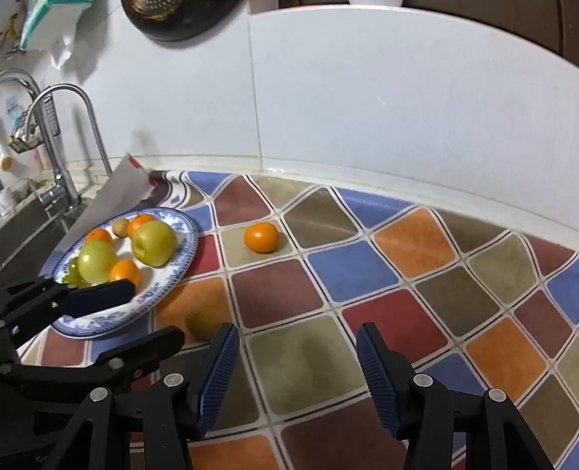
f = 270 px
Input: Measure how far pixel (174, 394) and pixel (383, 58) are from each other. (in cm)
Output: 29.0
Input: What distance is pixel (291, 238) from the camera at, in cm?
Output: 29.3
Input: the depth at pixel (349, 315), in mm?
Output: 208
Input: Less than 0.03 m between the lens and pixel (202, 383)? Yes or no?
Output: no
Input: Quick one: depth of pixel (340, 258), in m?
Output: 0.263
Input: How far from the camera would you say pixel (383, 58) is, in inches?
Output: 8.2
